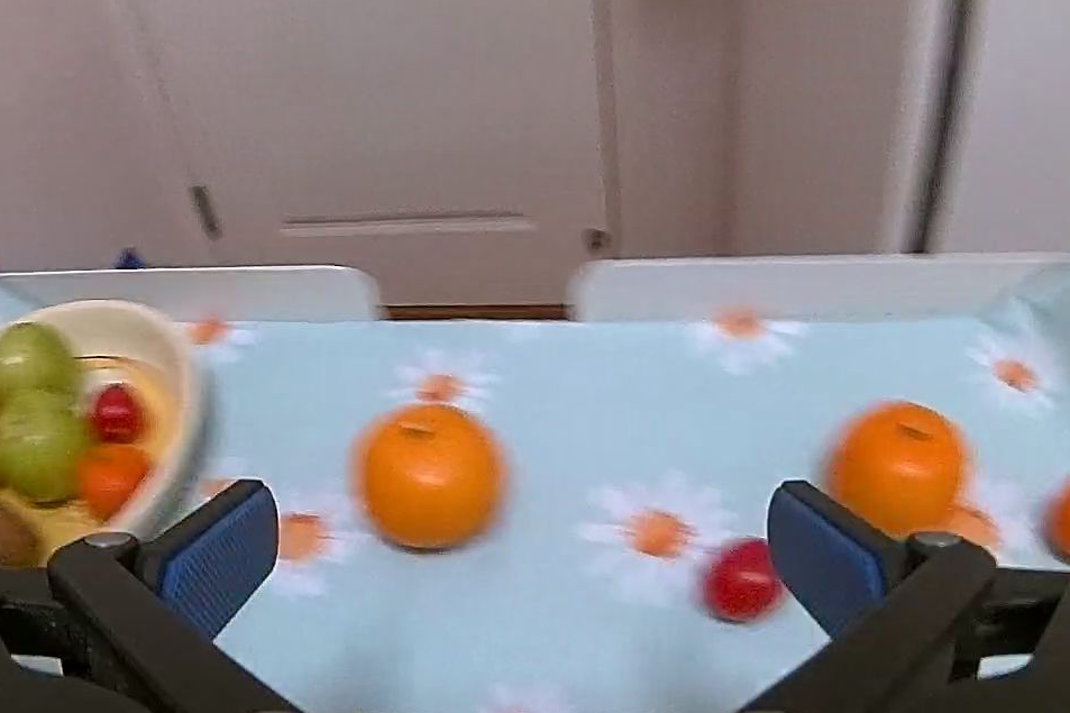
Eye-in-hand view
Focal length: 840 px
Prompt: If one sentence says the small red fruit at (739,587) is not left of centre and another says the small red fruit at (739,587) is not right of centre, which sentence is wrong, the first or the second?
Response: the second

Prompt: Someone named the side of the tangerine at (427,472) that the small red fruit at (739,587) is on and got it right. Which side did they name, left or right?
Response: right

